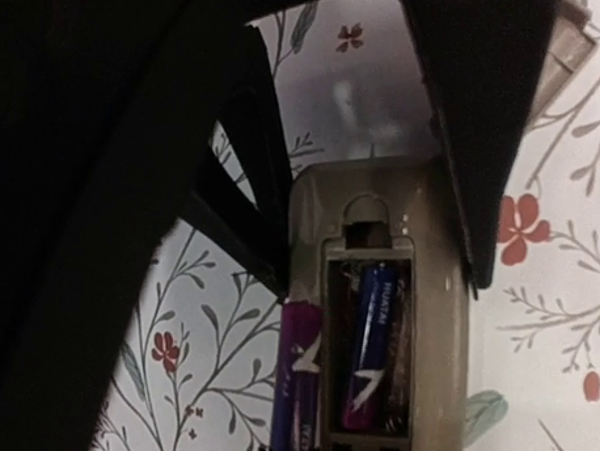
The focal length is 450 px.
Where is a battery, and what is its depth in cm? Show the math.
Location: (379, 278)
Opposite edges: (359, 432), (380, 264)
Size in pixels = sqrt((380 - 359)^2 + (432 - 264)^2) = 169 px
Physical size ≈ 4.3 cm
Depth = focal length * physical size / size in pixels = 450 * 4.3 / 169 = 11.4 cm
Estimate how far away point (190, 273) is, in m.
0.162
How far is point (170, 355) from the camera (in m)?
0.165
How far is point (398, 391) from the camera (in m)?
0.105
